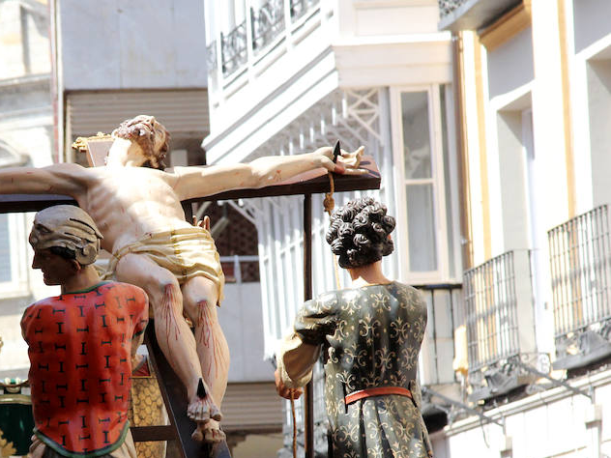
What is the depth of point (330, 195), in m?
13.338
